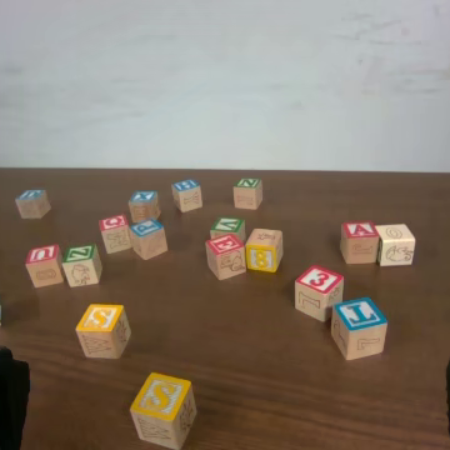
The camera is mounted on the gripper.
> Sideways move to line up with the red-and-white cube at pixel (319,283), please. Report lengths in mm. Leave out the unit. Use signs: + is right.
+83
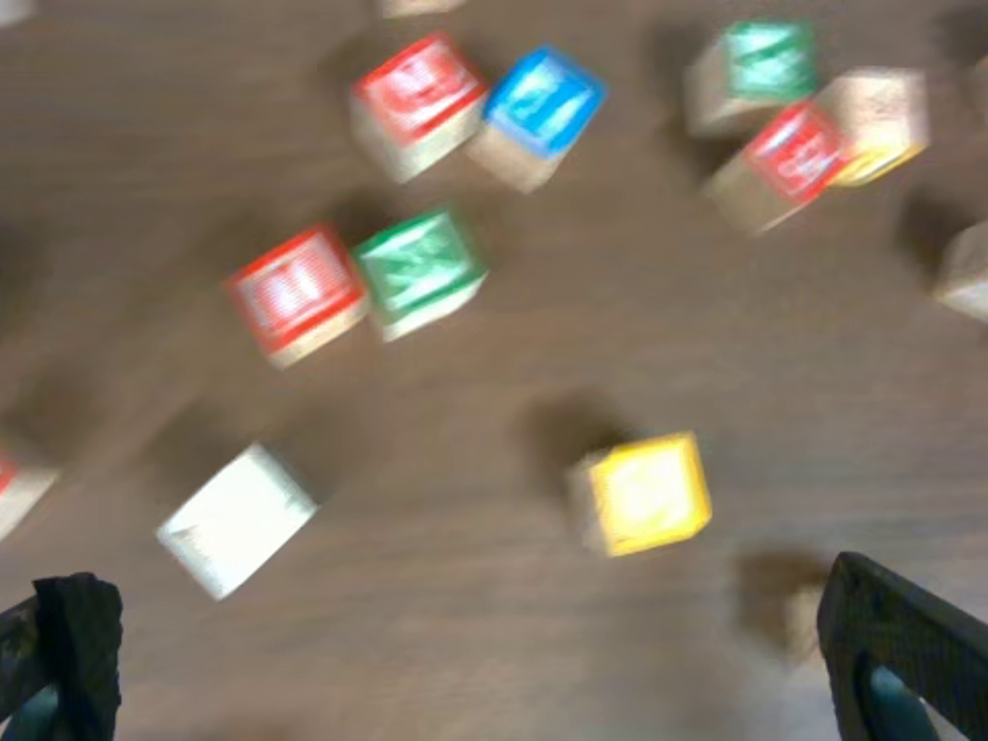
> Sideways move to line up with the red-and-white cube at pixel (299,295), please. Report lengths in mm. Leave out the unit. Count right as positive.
-50
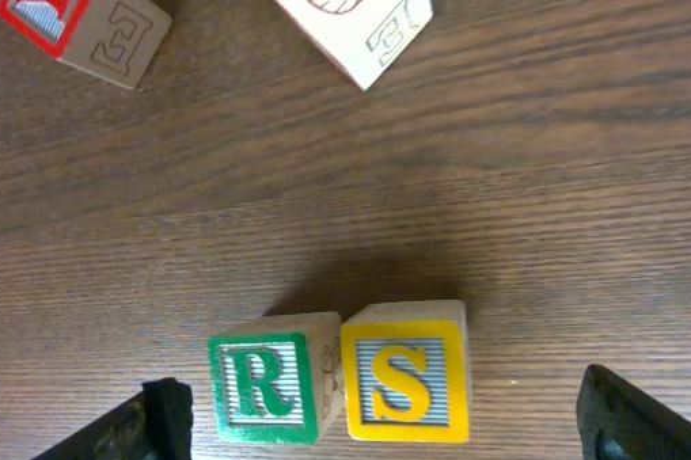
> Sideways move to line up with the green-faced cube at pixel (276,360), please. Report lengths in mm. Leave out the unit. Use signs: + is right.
-24
